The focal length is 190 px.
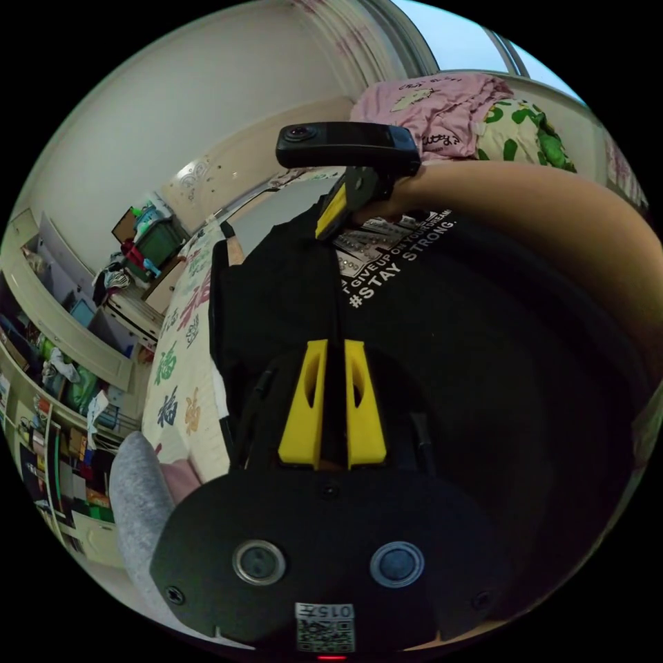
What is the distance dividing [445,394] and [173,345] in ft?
2.018

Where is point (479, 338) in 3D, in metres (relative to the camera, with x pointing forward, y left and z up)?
(0.155, -0.141, 0.000)

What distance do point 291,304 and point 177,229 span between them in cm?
220.6

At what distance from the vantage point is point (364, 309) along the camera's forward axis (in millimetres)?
223

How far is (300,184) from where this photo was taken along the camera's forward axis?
0.868m

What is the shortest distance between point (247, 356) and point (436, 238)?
316mm

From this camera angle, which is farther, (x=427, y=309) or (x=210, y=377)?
(x=210, y=377)

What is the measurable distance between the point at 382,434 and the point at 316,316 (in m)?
0.187

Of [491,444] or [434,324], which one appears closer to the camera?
[491,444]

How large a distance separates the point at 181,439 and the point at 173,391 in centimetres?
12.5

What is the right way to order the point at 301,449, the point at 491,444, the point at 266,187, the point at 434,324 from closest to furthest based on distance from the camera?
the point at 301,449 → the point at 491,444 → the point at 434,324 → the point at 266,187

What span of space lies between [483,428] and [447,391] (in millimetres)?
45

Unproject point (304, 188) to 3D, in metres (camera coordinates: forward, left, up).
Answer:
(0.758, 0.138, 0.714)

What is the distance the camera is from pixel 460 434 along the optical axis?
0.410 feet

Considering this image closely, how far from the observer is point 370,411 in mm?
76

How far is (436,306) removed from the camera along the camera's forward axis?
0.621ft

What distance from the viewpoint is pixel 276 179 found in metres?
1.138

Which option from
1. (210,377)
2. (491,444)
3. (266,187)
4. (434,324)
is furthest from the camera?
(266,187)

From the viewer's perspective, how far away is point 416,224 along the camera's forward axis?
0.275m

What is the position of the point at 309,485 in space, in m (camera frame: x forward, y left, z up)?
(0.047, 0.007, -0.043)

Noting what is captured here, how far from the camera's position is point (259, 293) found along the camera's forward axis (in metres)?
0.310

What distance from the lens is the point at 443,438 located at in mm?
129

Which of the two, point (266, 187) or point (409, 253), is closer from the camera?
point (409, 253)
